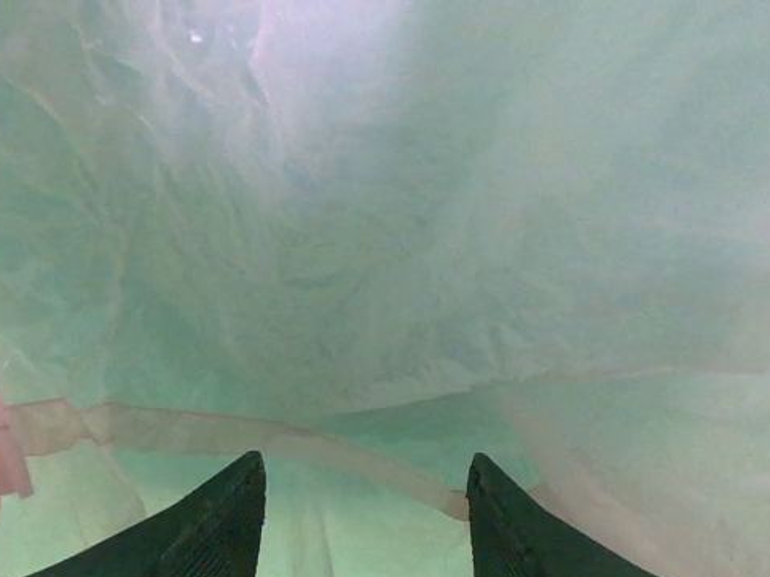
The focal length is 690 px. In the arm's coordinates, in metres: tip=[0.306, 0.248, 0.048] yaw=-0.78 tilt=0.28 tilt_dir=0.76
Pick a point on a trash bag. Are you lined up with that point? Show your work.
Trash bag: pixel (640, 246)
Going straight down, the gripper lands at: (366, 438)
Gap right in the image ~ 0.054 m
Gap up in the image ~ 0.046 m
Image right, in the arm's axes = (cos(yaw), sin(yaw)) = (cos(-0.78), sin(-0.78)) = (0.711, -0.703)
Image up, in the arm's axes = (-sin(yaw), cos(yaw)) = (0.703, 0.711)
Move = gap right * image right + gap up * image up = 0.054 * (0.711, -0.703) + 0.046 * (0.703, 0.711) = (0.071, -0.005) m
New position = tip + move = (0.306, 0.248) + (0.071, -0.005) = (0.377, 0.243) m
Length of the move = sqrt(0.071**2 + (-0.005)**2) = 0.071 m
Lined up (within 0.02 m)? 0.071 >= 0.02, so no
